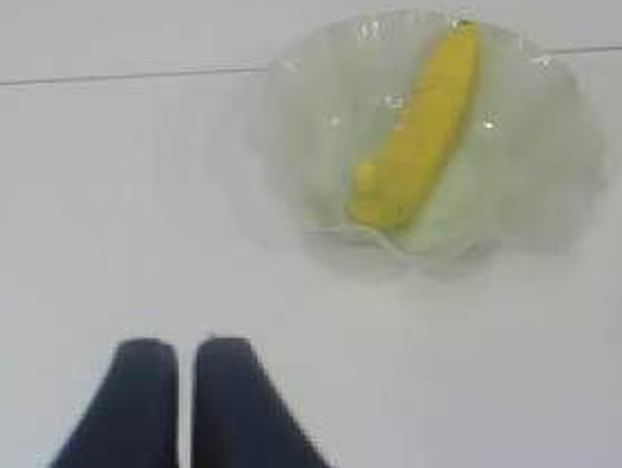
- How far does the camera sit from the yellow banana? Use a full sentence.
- Along the camera's viewing axis, the yellow banana is 67.1 centimeters out.
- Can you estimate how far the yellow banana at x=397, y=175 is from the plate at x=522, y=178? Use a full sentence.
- A string stretched from the plate at x=522, y=178 to the yellow banana at x=397, y=175 would measure 10.0 centimeters.
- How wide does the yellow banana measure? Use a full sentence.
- In reality, the yellow banana is 3.9 centimeters wide.
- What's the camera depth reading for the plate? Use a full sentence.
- In this image, the depth of the plate is roughly 71.4 centimeters.
